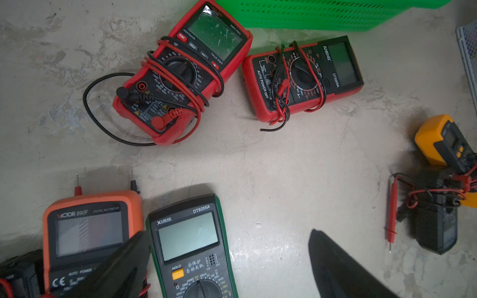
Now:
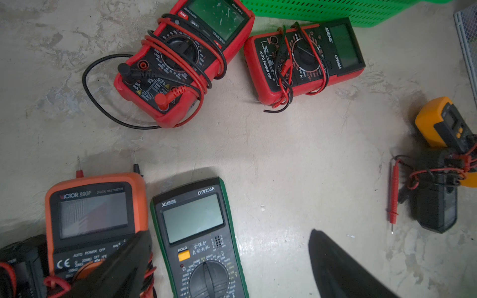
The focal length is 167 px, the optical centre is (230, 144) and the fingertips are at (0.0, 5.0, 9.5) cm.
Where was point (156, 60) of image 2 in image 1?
[154, 81]
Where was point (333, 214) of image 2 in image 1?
[330, 232]
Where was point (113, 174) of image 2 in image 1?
[110, 193]
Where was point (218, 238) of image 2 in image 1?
[212, 257]
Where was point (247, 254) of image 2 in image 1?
[241, 272]
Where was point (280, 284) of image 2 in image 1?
out of view
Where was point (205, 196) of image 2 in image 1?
[200, 215]
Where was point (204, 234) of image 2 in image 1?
[199, 252]
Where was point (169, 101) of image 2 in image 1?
[165, 122]
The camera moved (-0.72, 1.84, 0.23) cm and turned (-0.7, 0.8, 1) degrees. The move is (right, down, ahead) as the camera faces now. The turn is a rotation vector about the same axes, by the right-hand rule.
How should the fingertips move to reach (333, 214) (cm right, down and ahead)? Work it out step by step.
Same point in image 1: (330, 232)
Lens distortion: small, but non-square pixels can throw off triangulation
Depth ≈ 25.1 cm
Right of the camera ≈ 15.5 cm
Down from the camera ≈ 9.9 cm
From the fingertips = (right, down, depth) - fingertips = (15.5, 9.9, 25.1) - (0.0, 5.0, 9.5) = (15.5, 4.9, 15.6) cm
Between the fingers? no
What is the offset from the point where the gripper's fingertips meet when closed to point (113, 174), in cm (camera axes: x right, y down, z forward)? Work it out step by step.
Same point in image 1: (110, 193)
Lens distortion: small
With the camera's turn undone = (110, 193) rotated by (0.7, -0.8, -1) degrees = (108, 193)
Parallax in y = 193 - 174 = 19 px
Pixels from centre = 193 - 144 = 49 px
Depth = (focal length * move down - pixels from centre * move ahead) / parallax = (167 * 1.84 - 49 * 0.23) / 19 = (307.28 - 11.27) / 19 = 296.01 / 19 = 15.6 cm
Right of the camera = (x - centre x) * depth / focal length = (113 - 230) * 15.6 / 167 = -10.9 cm
Down from the camera = (y - centre y) * depth / focal length = (174 - 144) * 15.6 / 167 = 2.8 cm
From the fingertips = (right, down, depth) - fingertips = (-10.9, 2.8, 15.6) - (0.0, 5.0, 9.5) = (-10.9, -2.2, 6.1) cm
Between the fingers? no
